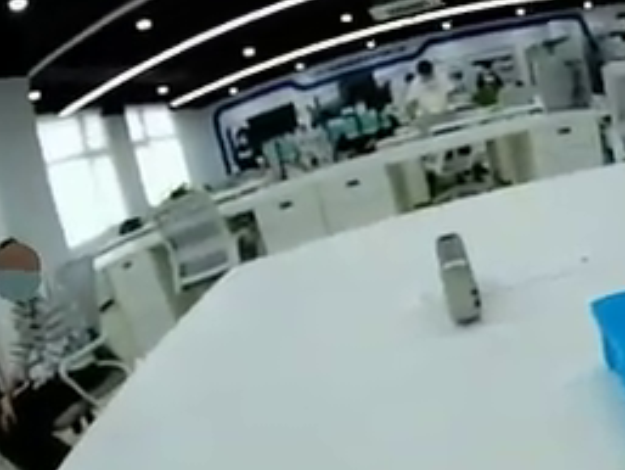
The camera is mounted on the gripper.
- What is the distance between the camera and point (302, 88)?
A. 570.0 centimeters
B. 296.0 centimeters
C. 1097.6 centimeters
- A.
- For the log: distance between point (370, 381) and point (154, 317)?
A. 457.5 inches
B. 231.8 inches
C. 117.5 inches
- C.
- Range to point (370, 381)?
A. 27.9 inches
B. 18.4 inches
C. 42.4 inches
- B.
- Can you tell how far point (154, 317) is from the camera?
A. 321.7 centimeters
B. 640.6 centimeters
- A.
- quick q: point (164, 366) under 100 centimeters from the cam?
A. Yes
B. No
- A.
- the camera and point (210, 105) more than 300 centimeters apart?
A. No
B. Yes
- B.
